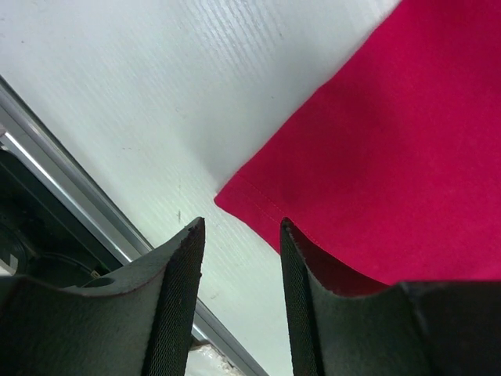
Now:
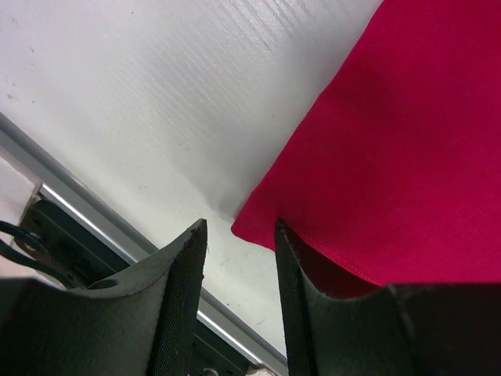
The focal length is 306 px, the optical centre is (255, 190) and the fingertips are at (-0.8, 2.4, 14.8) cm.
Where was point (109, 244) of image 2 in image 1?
[69, 205]
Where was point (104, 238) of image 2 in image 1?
[66, 199]
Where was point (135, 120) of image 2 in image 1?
[138, 81]
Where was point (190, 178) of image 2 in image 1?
[182, 144]
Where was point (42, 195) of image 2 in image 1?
[2, 144]
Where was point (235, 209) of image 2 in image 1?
[221, 180]
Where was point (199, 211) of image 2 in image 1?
[182, 178]
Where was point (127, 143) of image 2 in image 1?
[122, 102]
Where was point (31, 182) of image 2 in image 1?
out of view
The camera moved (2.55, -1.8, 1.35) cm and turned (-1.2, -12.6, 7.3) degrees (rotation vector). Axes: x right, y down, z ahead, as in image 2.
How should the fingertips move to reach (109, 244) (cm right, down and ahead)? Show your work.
Same point in image 1: (69, 205)
Lens distortion: small
Corrected for the turn = (69, 205) rotated by (1.2, 12.6, -7.3) degrees = (154, 215)
Shift in x = 154 - 109 = 45 px
Pixels from centre = 154 - 255 = -101 px
Depth = (focal length * move right - pixels from centre * move ahead) / shift = (306 * 2.55 - (-101) * 1.35) / 45 = (780.3 - (-136.35)) / 45 = 916.65 / 45 = 20.4 cm
Right of the camera ~ -9.9 cm
Down from the camera ~ 3.6 cm
From the fingertips = (right, down, depth) - fingertips = (-9.9, 3.6, 20.4) - (-0.8, 2.4, 14.8) = (-9.1, 1.2, 5.6) cm
Is that point where the fingertips would close? no
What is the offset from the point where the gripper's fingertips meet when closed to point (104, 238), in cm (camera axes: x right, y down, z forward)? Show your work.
Same point in image 1: (66, 199)
Lens distortion: small
Corrected for the turn = (66, 199) rotated by (1.2, 12.6, -7.3) degrees = (151, 210)
Shift in x = 151 - 104 = 47 px
Pixels from centre = 151 - 255 = -104 px
Depth = (focal length * move right - pixels from centre * move ahead) / shift = (306 * 2.55 - (-104) * 1.35) / 47 = (780.3 - (-140.4)) / 47 = 920.7 / 47 = 19.6 cm
Right of the camera = (x - centre x) * depth / focal length = (104 - 255) * 19.6 / 306 = -9.7 cm
Down from the camera = (y - centre y) * depth / focal length = (238 - 190) * 19.6 / 306 = 3.1 cm
From the fingertips = (right, down, depth) - fingertips = (-9.7, 3.1, 19.6) - (-0.8, 2.4, 14.8) = (-8.9, 0.7, 4.8) cm
Is that point where the fingertips would close? no
